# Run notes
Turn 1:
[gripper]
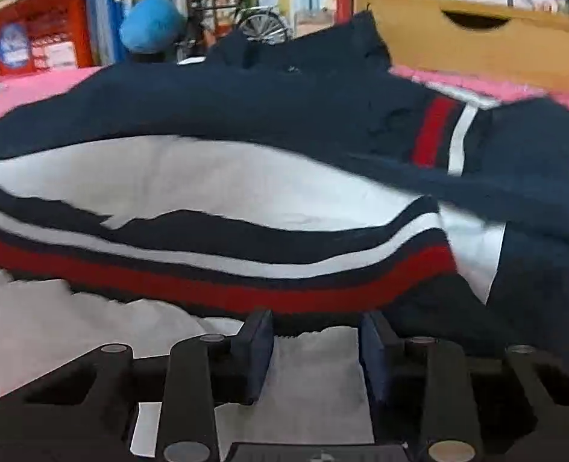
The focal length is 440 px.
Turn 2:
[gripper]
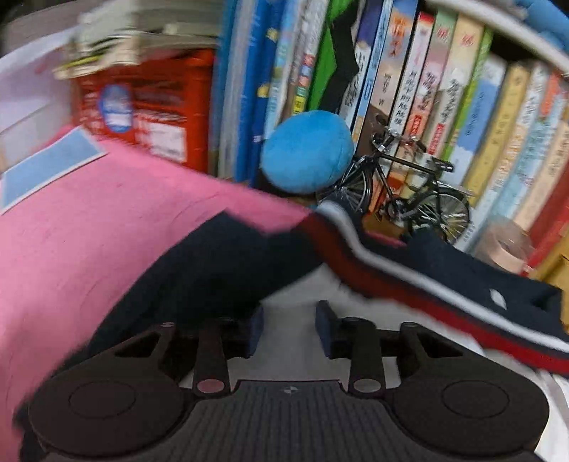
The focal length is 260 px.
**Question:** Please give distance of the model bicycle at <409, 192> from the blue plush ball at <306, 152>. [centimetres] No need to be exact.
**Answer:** 11 cm

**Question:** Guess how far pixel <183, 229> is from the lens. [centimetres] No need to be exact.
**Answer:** 21 cm

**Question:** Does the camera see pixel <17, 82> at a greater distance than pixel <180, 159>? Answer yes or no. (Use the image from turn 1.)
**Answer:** yes

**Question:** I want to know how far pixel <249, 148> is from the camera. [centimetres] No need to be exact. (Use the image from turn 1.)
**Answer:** 25 cm

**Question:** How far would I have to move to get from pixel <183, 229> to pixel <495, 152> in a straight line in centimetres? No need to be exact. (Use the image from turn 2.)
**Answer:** 28 cm

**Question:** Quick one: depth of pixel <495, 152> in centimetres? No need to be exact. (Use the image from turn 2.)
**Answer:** 18 cm

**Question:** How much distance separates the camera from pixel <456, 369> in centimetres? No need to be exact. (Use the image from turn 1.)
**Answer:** 8 cm

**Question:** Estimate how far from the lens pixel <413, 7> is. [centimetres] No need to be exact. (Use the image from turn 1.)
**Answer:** 40 cm

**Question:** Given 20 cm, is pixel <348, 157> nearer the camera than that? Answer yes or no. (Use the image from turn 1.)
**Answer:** no

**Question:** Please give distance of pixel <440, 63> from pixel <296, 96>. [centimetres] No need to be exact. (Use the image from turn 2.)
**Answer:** 12 cm

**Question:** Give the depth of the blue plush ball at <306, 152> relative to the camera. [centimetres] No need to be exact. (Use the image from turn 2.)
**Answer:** 19 cm

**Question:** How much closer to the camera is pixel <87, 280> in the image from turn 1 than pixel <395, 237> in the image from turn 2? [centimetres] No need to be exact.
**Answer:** 5 cm

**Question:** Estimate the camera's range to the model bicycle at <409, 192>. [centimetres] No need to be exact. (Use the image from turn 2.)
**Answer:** 23 cm

